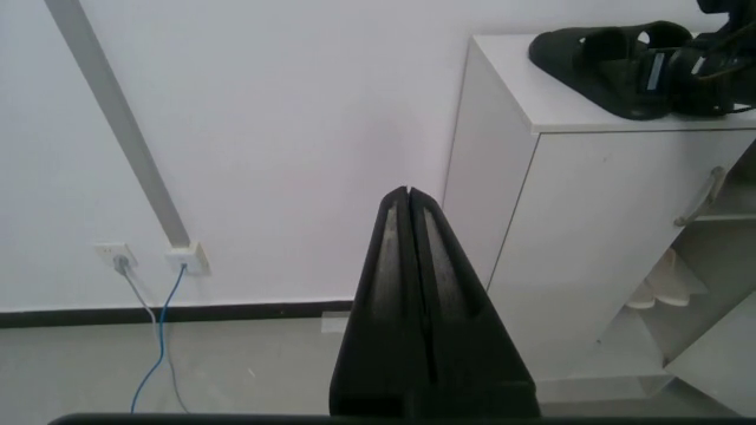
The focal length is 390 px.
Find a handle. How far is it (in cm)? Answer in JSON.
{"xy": [717, 172], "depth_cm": 37.0}
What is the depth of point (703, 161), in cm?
36.3
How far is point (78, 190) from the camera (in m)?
0.611
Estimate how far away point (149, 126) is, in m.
0.548
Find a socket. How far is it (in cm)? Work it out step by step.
Position in the image: (187, 255)
Edges: (171, 267), (205, 257)
Size in the image = sqrt((205 - 171)^2 + (267 - 257)^2) = 35 px
Real size: about 6.7 cm
Depth = focal length * real size / size in the image = 390 * 6.7 / 35 = 74.7 cm
